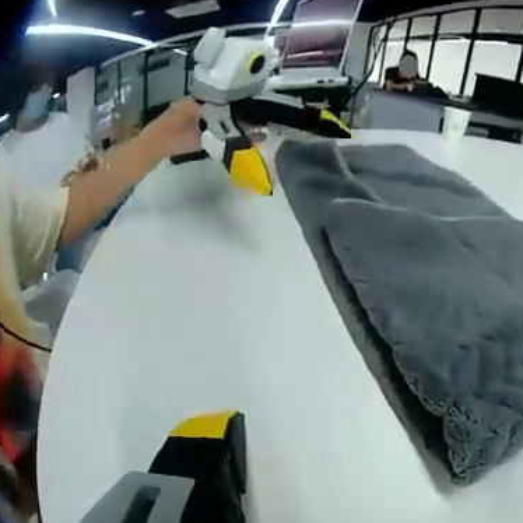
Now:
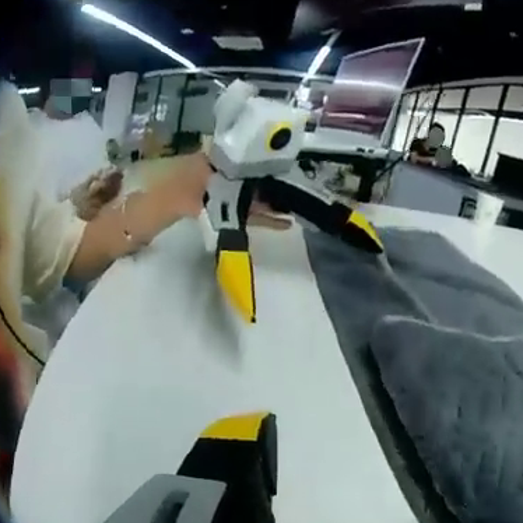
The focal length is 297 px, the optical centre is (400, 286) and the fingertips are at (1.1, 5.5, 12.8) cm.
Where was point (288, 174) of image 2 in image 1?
[264, 93]
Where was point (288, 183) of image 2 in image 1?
[265, 100]
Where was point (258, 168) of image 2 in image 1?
[240, 92]
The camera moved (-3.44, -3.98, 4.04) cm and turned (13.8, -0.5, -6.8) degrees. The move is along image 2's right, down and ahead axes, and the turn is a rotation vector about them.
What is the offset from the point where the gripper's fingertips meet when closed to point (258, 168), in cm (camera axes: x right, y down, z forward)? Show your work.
Match in image 1: (240, 92)
Lens distortion: too large to triangulate
Estimated depth ≈ 22.5 cm
Right of the camera ≈ -12.6 cm
Down from the camera ≈ -10.4 cm
Offset = (right, down, depth) - fingertips = (-12.6, -10.4, 22.5) - (1.1, 5.5, 12.8) = (-13.7, -15.9, 9.7) cm
Would the fingertips close on that exact spot? no
